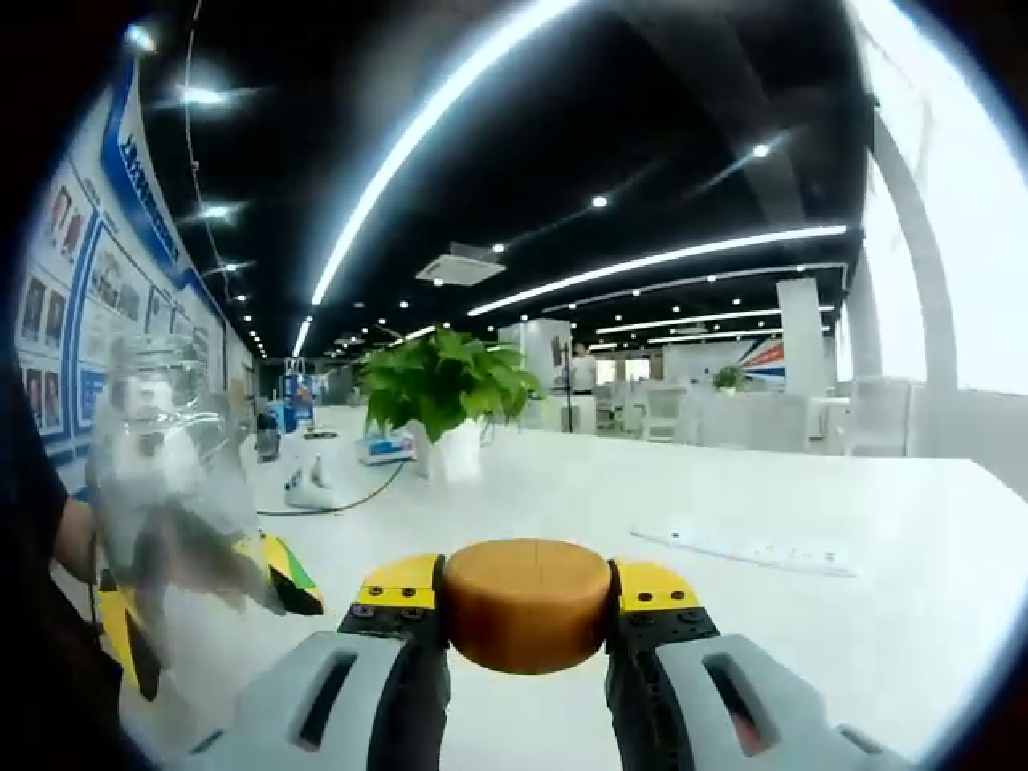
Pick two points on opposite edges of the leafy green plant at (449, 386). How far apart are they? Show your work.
Real size ~ 18.5 cm
Opposite edges: (434, 332), (460, 425)
Size in the image = sqrt((460 - 434)**2 + (425 - 332)**2) = 97 px
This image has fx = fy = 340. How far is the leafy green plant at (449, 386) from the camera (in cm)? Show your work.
Distance from the camera = focal length * real size / size in the image = 340 * 18.5 / 97 = 64.8 cm
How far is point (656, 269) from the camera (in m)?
4.193
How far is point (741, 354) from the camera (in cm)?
440.2
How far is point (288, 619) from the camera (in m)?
0.187
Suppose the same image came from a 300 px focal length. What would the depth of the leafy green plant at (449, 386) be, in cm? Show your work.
Distance from the camera = focal length * real size / size in the image = 300 * 18.5 / 97 = 57.2 cm
